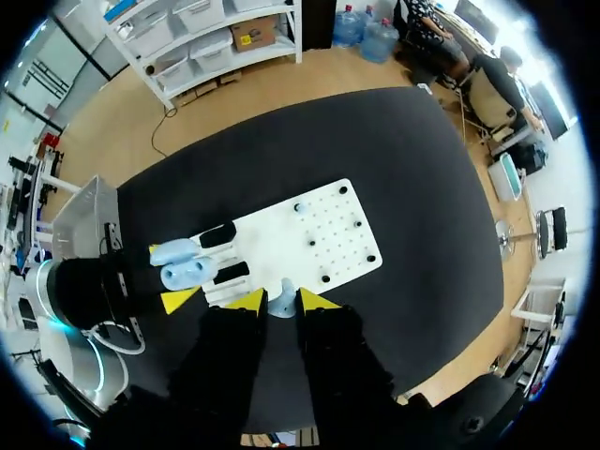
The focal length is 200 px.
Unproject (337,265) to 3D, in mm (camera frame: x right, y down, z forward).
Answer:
(77, 73, 298)

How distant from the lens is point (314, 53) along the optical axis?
4.188 feet

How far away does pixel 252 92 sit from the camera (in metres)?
1.23

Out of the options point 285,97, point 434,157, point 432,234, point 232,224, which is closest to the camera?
point 232,224

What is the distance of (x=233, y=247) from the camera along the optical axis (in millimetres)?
310

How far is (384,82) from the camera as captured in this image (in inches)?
47.30

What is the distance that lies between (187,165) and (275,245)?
0.771 ft

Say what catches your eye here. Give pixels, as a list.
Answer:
- small pale earbud (282, 302)

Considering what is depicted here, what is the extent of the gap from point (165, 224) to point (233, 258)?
0.527 feet

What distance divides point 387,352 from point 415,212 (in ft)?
0.88

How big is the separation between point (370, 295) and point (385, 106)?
390mm

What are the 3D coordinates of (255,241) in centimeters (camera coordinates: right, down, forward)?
(-5.2, 3.6, 31.0)

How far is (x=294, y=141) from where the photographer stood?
1.130 feet

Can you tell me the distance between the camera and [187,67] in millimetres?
959

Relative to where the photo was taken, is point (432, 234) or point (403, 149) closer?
point (432, 234)

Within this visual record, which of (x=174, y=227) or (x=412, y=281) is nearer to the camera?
(x=412, y=281)

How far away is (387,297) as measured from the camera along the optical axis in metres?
0.29

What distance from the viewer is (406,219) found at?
0.31 meters
